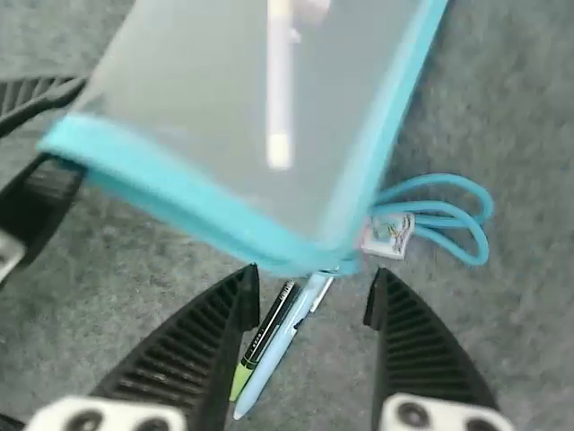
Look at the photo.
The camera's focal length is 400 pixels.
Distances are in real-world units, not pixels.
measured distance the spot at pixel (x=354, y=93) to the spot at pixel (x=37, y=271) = 8.6 in
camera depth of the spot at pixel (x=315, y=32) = 8.8 in
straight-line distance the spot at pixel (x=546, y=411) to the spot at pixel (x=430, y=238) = 6.0 in
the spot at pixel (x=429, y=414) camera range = 2.9 in
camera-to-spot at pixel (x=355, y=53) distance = 9.1 in
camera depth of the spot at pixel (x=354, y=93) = 9.0 in
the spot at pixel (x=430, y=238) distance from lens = 10.1 in
